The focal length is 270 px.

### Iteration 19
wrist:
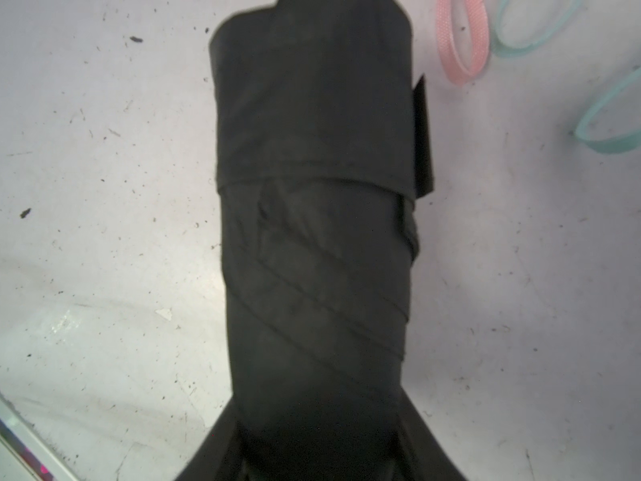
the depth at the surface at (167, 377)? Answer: Close to 13.7 cm.
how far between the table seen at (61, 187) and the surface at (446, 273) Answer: Around 20.2 cm.
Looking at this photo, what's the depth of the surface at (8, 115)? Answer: Approximately 14.8 cm.

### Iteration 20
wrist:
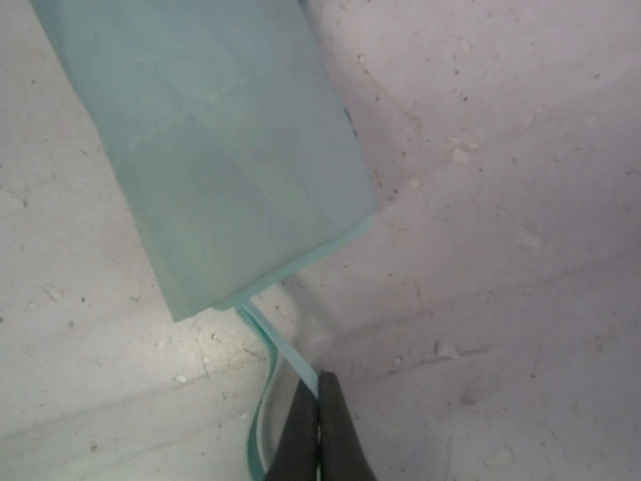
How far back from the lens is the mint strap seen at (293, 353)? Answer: I'd estimate 9.7 cm.

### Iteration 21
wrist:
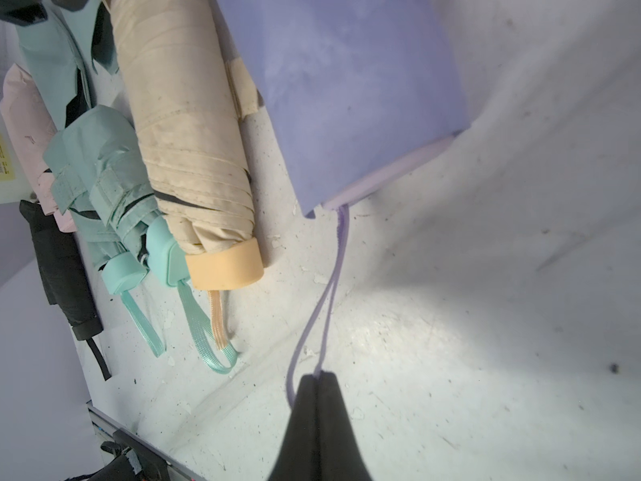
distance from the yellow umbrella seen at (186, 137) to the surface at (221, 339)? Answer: I'd say 13.0 cm.
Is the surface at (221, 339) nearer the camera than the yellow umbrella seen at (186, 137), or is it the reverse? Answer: The yellow umbrella seen at (186, 137) is closer.
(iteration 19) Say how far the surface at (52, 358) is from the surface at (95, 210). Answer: About 8.0 cm apart.
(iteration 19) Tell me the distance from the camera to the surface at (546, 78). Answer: That's 11.5 cm.

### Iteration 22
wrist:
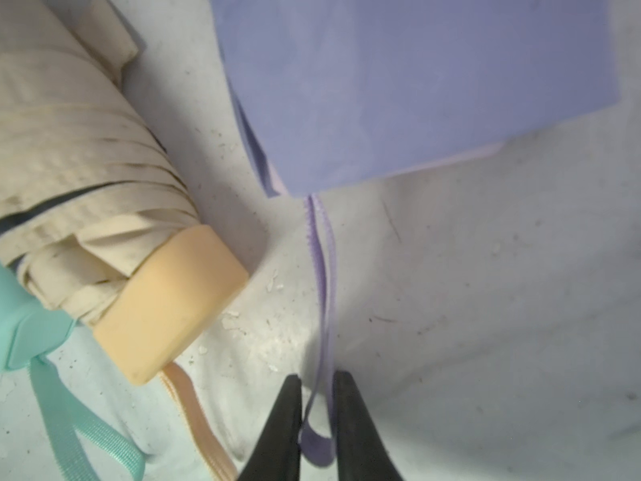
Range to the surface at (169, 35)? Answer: Depth: 9.7 cm.

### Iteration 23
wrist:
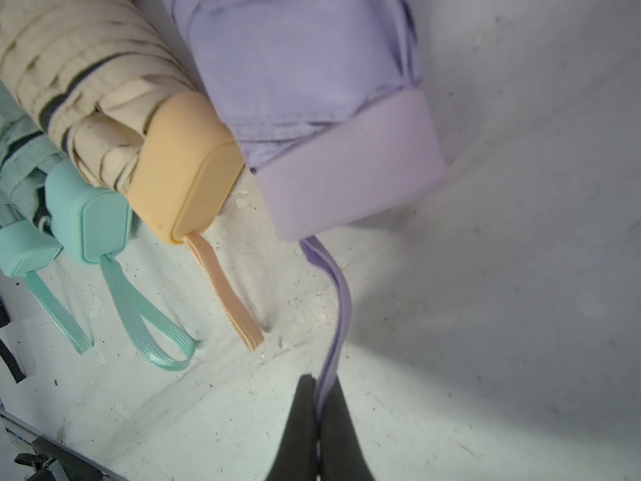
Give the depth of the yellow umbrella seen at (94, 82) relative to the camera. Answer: Approximately 8.9 cm.

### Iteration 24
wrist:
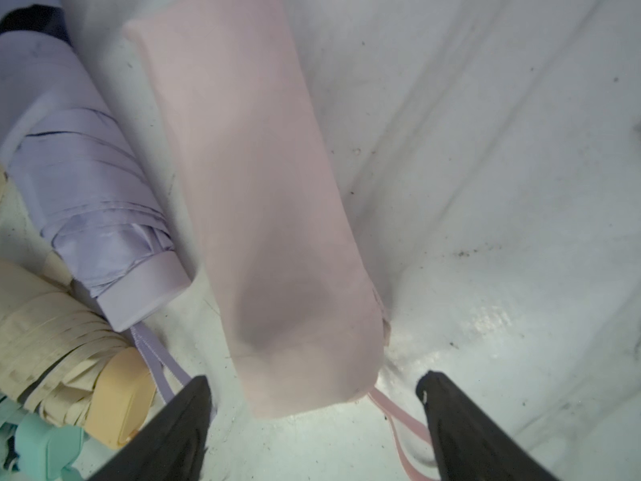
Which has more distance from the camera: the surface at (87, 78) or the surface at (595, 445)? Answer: My answer is the surface at (87, 78).
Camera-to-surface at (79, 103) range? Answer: 14.3 cm or so.
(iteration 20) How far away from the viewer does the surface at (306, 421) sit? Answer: 7.2 cm from the camera.
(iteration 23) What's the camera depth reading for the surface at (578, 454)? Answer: Close to 8.3 cm.
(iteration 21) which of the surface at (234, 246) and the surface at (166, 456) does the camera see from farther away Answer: It would be the surface at (166, 456).
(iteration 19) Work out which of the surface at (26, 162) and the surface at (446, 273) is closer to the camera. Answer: It looks like the surface at (446, 273) is nearer.
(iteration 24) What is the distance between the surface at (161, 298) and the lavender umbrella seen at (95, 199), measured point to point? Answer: Around 5.9 cm.
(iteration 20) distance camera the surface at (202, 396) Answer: It's 10.0 cm away.
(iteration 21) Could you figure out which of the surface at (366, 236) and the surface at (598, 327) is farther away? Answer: That's the surface at (366, 236).
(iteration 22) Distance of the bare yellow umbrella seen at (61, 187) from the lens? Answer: It's roughly 7.4 cm from the lens.
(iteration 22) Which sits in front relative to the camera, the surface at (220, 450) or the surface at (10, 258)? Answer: Pretty sure it's the surface at (10, 258).
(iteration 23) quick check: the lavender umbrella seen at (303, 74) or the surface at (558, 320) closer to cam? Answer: The lavender umbrella seen at (303, 74), by the look of it.
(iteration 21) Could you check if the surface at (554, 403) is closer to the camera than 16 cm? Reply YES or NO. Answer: YES
